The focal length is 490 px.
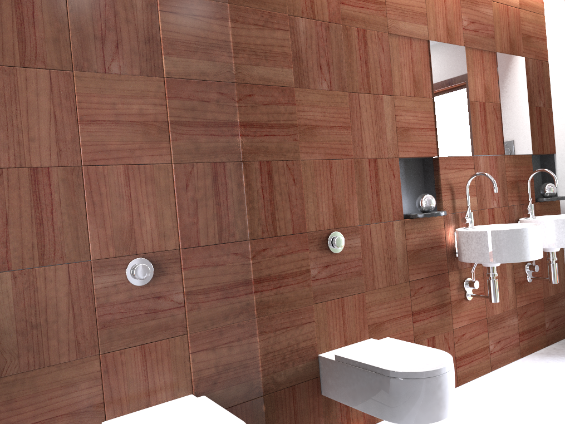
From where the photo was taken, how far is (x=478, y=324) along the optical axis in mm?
1154

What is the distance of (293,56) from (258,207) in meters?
0.58

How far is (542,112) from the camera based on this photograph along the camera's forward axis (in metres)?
0.99

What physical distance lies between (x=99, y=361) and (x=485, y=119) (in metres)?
1.40

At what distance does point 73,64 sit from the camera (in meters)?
1.64

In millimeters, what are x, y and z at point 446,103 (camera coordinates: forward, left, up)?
(1177, -391, 259)

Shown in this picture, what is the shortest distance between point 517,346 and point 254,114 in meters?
1.22

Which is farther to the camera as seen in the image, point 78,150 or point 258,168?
point 258,168

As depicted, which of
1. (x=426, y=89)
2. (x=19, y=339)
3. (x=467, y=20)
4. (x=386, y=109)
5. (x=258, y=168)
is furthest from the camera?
(x=258, y=168)

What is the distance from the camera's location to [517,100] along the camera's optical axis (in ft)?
3.39

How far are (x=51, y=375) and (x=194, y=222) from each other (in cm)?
69

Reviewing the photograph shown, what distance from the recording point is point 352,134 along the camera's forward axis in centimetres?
145

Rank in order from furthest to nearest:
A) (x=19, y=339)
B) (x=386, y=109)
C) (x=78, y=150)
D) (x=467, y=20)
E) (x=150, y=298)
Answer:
(x=150, y=298) → (x=78, y=150) → (x=19, y=339) → (x=386, y=109) → (x=467, y=20)

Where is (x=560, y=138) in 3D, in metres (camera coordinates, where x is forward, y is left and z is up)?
(0.97, -0.55, 0.14)

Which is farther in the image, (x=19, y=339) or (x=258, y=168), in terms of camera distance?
(x=258, y=168)

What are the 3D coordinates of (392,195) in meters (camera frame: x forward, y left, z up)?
(1.34, -0.30, 0.05)

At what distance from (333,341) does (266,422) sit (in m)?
0.62

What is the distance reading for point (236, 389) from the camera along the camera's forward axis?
6.34ft

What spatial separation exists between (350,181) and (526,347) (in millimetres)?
648

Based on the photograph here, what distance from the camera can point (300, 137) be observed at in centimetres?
166

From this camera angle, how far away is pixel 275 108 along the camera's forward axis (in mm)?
1764

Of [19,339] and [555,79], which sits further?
[19,339]

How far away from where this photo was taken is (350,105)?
1446 millimetres
